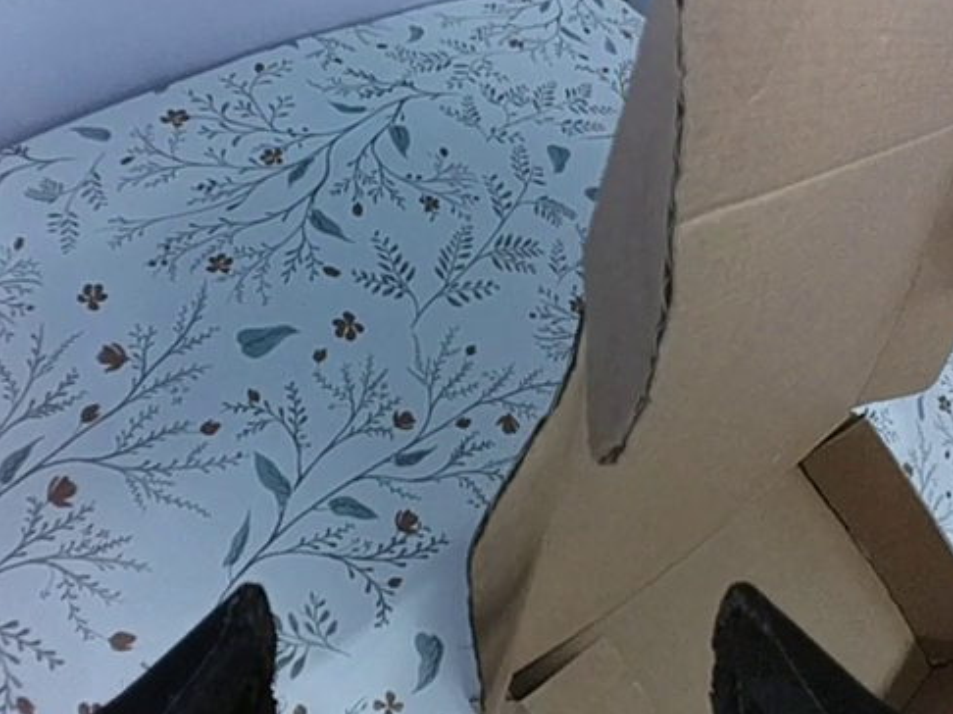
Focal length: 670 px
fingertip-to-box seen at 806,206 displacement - Right: 7.9 centimeters, up: 3.8 centimeters, forward: 8.9 centimeters.
